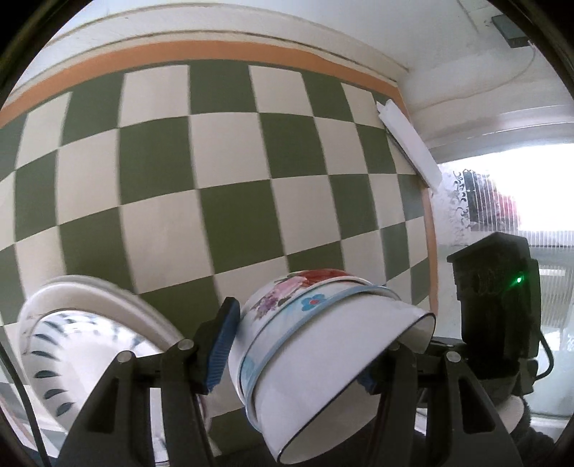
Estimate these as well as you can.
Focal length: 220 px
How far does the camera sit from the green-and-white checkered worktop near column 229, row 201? ~20.1 cm
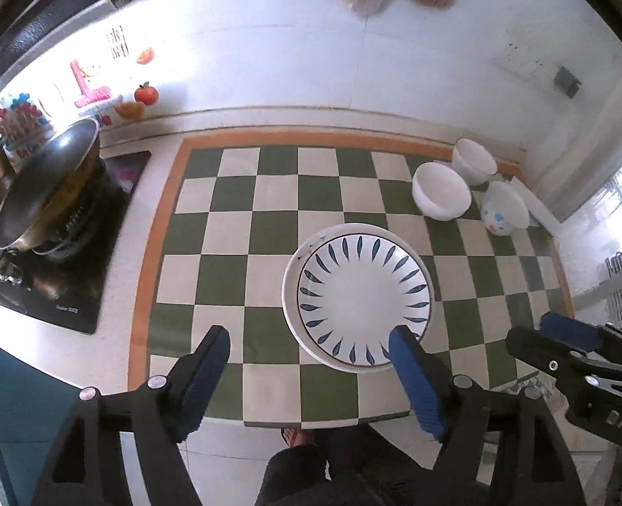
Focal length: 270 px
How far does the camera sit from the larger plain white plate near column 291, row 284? ~33.4 cm
